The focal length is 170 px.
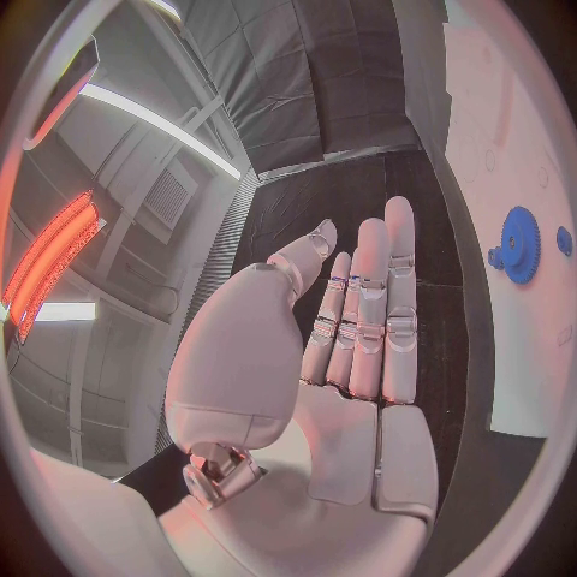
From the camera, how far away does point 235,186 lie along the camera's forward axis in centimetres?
169.0

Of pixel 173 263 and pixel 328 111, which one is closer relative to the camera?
pixel 328 111

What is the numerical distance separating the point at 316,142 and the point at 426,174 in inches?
30.68

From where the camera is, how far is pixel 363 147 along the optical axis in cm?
96.3

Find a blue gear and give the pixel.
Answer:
(519, 244)

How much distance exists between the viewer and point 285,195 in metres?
1.171

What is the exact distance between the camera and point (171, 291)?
1396 mm

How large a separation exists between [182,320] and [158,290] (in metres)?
0.437

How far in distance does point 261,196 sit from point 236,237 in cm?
36.7

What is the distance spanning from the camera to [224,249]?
1.284 m

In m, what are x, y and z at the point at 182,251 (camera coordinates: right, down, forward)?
(-1.174, -0.330, 1.496)

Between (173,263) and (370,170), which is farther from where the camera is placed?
(173,263)

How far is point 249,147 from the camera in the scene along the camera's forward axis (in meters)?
1.172

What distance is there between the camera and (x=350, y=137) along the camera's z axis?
0.944 meters

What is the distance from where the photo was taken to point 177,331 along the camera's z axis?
4.131ft

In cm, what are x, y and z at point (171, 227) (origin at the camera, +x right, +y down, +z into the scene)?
(-135.8, -56.5, 149.2)

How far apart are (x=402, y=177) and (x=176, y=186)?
2.214 m

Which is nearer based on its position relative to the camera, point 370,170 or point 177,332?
point 370,170
